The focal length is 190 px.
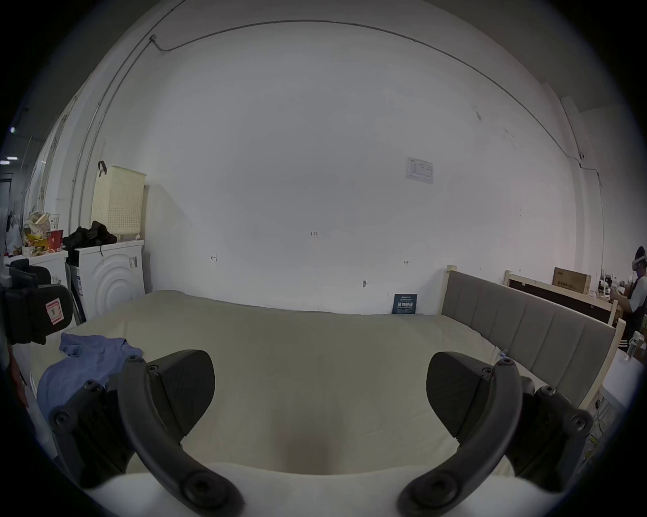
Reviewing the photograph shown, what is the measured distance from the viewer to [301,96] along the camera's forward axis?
101.1 cm

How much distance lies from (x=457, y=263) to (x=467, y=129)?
1.154 metres

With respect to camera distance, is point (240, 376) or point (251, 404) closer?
point (251, 404)

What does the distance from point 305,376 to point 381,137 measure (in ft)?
4.490

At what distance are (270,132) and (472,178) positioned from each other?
1536 mm

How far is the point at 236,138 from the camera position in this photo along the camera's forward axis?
1.035 meters

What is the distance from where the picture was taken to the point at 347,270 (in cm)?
116.5

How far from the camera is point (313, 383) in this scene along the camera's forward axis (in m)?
0.510

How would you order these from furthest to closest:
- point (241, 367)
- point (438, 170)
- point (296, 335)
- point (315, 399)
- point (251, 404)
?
point (438, 170) → point (296, 335) → point (241, 367) → point (315, 399) → point (251, 404)

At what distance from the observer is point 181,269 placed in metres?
1.116

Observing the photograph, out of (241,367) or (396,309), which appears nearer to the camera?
(241,367)

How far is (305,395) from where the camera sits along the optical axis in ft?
1.500

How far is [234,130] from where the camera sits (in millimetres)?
1026

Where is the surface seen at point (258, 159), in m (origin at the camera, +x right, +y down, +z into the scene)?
(-0.410, -0.627, 1.063)

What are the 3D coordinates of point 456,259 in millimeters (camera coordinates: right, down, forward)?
(973, 5, 1190)

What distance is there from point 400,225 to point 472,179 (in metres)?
0.801

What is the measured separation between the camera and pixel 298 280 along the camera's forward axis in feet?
3.800

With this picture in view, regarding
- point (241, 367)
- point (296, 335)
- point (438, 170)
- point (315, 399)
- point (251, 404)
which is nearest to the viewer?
point (251, 404)

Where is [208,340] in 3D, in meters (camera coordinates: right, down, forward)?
(-0.468, 0.331, 0.640)

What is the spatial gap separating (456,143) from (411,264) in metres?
1.045

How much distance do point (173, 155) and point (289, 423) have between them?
171.5cm

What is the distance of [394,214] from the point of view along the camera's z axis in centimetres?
113.7
